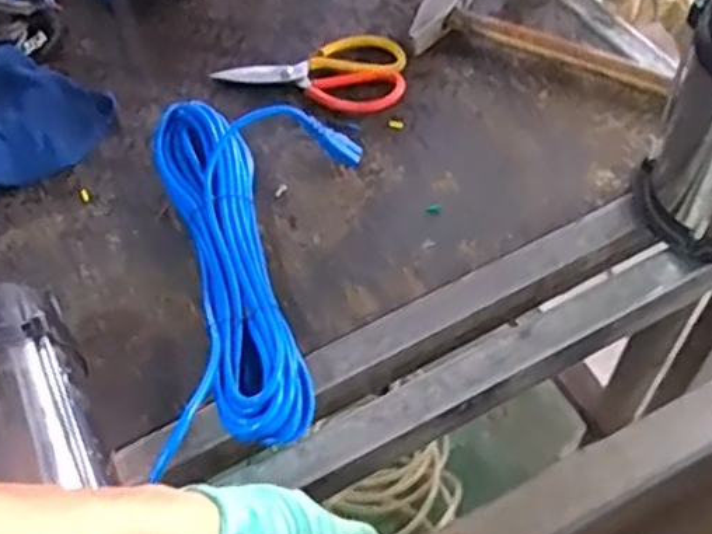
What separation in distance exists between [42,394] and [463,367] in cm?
32.4

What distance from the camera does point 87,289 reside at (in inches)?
30.04

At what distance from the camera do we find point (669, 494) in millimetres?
726

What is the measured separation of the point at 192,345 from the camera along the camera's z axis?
2.289 ft

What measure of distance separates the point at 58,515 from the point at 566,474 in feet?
1.242

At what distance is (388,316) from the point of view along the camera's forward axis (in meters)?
0.721

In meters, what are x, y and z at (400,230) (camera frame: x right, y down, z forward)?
(0.041, -0.034, 0.773)

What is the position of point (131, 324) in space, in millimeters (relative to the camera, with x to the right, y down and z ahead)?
(-199, 51, 727)

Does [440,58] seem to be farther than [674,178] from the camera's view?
Yes

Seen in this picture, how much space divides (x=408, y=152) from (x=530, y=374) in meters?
0.259

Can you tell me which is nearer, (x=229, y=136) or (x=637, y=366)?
(x=229, y=136)

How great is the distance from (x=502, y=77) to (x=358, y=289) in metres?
0.297

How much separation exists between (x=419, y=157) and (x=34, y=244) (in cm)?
38.7

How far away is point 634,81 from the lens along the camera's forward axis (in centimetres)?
83.9

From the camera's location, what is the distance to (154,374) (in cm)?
69.5

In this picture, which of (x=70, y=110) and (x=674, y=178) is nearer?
(x=674, y=178)

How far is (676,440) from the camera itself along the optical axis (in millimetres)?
650

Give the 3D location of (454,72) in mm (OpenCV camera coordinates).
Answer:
(105, -207, 883)

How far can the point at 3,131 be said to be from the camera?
0.830 meters

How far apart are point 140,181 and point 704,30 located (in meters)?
0.516

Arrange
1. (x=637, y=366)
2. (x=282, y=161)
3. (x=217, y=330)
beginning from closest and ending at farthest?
(x=217, y=330)
(x=282, y=161)
(x=637, y=366)

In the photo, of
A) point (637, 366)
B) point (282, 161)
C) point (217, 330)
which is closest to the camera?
point (217, 330)

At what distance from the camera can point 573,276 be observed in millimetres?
766
